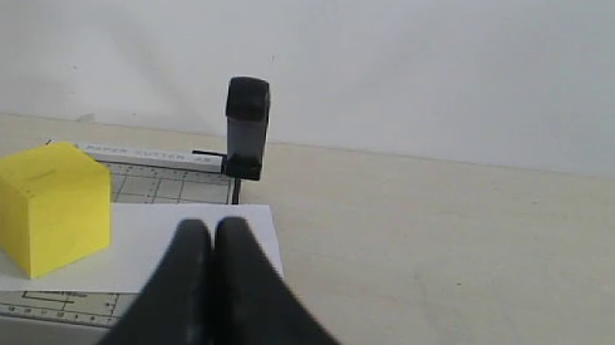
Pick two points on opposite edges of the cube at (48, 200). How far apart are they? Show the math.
True size ~ 8.5 cm
Endpoints: (33, 148), (67, 263)
Size in the image = sqrt((67 - 33)**2 + (263 - 148)**2) = 120 px
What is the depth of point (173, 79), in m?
0.684
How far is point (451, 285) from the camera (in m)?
0.484
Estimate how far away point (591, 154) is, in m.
0.660
